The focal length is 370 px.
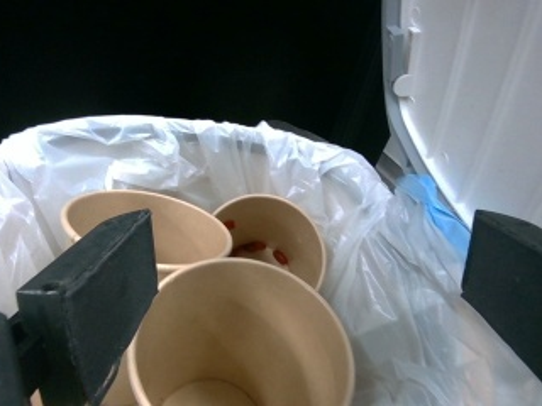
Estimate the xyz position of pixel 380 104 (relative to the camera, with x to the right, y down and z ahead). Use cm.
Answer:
(44.7, -40.5, 149.1)

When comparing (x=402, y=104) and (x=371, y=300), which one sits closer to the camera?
(x=371, y=300)

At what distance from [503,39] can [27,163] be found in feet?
0.68

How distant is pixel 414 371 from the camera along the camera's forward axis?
0.470 feet

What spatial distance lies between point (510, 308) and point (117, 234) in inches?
3.29

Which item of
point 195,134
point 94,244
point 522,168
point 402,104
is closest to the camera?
point 94,244

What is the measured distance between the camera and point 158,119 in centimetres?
22.2

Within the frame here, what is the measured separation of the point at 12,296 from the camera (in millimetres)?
162

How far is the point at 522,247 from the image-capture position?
0.07 m

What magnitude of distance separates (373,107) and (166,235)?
1.43 meters

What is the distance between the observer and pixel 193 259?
0.20 m

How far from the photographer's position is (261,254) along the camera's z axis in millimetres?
284

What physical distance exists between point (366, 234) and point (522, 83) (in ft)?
0.31

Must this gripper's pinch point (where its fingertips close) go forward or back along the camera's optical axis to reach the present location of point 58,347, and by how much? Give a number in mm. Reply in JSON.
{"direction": "back", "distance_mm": 53}

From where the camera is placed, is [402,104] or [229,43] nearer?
[402,104]

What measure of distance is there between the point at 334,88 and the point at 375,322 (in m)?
1.50

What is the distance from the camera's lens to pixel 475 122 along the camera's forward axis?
0.480 feet

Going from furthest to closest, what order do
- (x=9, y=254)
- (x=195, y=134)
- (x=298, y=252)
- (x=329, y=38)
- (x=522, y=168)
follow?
(x=329, y=38) → (x=298, y=252) → (x=195, y=134) → (x=9, y=254) → (x=522, y=168)

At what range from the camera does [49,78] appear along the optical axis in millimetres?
1105

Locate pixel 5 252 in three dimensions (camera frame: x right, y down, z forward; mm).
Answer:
(-117, 22, 163)

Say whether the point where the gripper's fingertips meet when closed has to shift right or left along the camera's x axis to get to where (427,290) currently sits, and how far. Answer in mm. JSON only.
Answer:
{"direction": "right", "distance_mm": 56}

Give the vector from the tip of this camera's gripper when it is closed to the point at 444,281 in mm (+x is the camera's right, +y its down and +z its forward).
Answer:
(56, 24, 29)

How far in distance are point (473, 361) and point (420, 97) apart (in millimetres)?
128

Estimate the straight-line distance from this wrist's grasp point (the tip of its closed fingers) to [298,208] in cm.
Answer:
10.5

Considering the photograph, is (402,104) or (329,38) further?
(329,38)

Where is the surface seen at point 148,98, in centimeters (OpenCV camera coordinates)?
(-42.4, -36.1, 128.1)

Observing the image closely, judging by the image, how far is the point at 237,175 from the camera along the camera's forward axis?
238 millimetres
